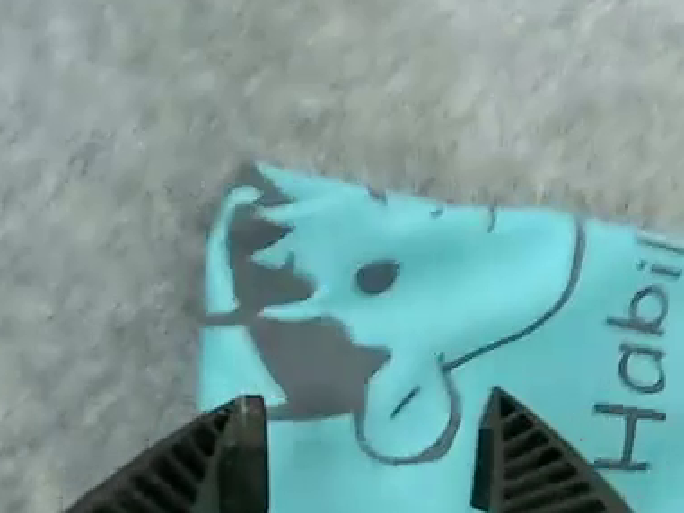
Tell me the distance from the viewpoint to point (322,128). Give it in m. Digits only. 0.199
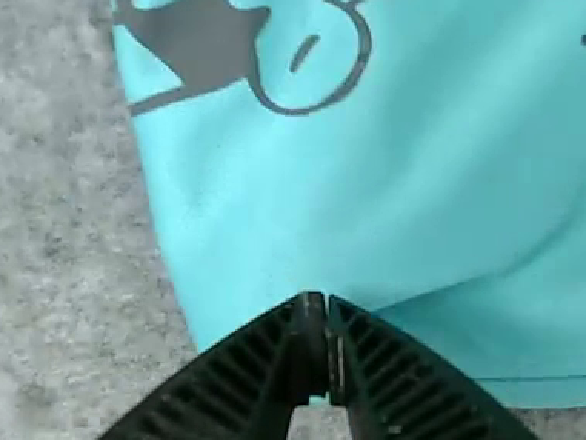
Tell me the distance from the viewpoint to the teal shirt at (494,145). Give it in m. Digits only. 0.147
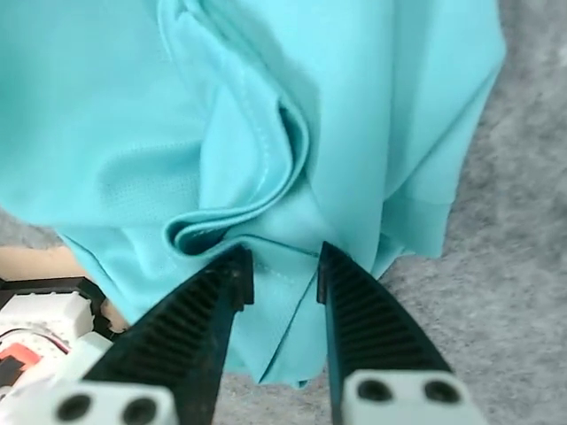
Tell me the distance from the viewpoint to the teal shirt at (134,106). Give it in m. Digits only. 0.129
